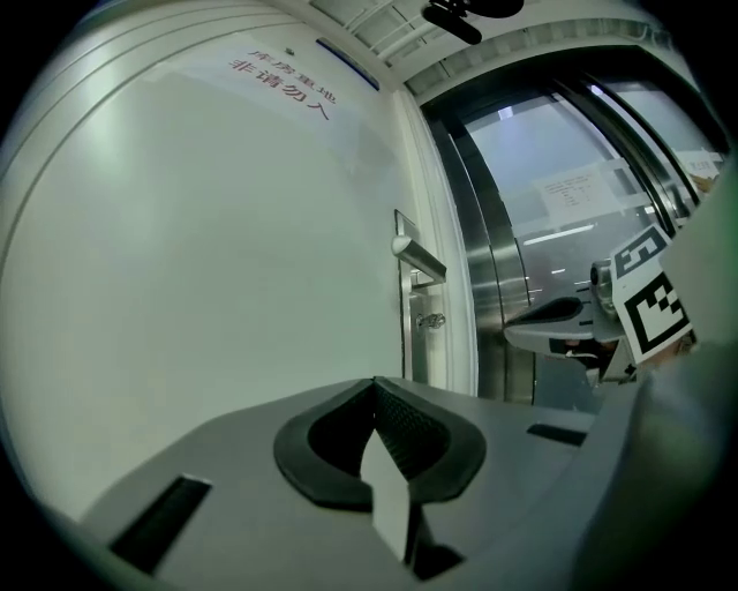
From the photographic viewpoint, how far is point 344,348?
173 mm

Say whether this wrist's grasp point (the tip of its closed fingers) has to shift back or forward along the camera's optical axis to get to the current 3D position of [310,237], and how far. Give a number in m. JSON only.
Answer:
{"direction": "forward", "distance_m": 0.055}

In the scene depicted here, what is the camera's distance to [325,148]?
0.640 feet

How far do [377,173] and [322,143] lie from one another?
0.118 metres

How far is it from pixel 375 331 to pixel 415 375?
0.343 ft

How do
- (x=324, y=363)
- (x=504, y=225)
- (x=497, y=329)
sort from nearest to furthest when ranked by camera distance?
(x=324, y=363) → (x=497, y=329) → (x=504, y=225)

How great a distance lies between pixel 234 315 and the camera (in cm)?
10.7

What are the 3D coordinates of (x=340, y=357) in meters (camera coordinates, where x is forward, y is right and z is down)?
(0.168, -0.029, 0.064)

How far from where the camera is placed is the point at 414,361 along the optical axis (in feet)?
0.809

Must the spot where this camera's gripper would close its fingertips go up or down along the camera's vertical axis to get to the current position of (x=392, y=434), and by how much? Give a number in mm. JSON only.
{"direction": "down", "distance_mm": 26}

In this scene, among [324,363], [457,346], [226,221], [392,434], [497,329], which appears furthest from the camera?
[497,329]

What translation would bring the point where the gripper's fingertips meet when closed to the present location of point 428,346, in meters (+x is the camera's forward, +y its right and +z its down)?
(0.169, 0.092, 0.037)

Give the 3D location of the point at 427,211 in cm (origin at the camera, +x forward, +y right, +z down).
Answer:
(35.2, 12.8, -18.0)

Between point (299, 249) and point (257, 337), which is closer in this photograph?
point (257, 337)

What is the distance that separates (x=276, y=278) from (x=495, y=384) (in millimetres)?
654

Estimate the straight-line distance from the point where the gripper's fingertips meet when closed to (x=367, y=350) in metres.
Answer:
0.087

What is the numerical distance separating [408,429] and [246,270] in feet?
0.490

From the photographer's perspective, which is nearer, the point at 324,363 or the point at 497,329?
the point at 324,363

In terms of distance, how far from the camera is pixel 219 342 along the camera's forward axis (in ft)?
0.315

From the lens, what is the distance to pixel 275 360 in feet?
0.402

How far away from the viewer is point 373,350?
0.202m

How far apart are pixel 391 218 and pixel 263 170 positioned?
20.4 cm

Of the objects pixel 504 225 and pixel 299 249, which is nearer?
pixel 299 249

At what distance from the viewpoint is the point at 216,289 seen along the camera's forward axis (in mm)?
100

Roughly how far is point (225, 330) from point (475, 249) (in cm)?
69.8

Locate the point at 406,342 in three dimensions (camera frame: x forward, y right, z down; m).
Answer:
(0.246, 0.055, 0.071)

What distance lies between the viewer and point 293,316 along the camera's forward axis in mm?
141
